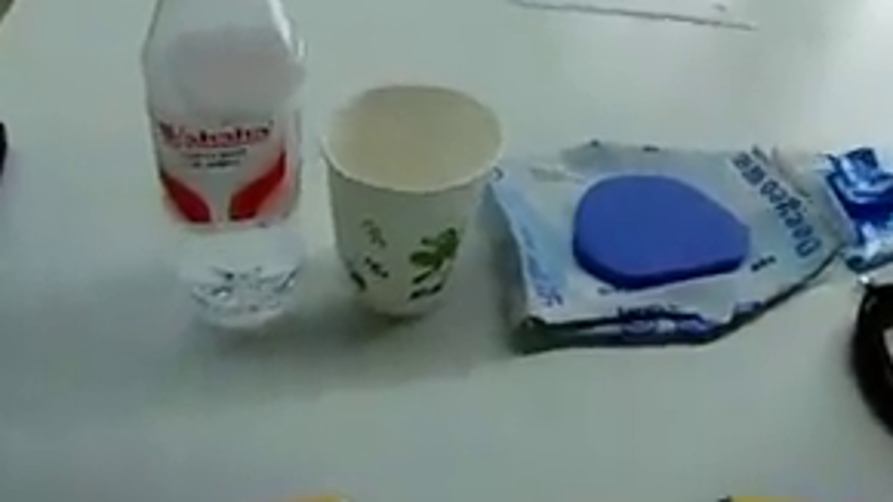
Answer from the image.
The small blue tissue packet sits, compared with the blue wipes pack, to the right in the photo.
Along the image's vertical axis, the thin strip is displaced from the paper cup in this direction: up.
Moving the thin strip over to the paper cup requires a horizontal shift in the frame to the left.
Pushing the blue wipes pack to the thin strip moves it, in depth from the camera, farther
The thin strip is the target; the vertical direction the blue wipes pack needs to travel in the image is up.
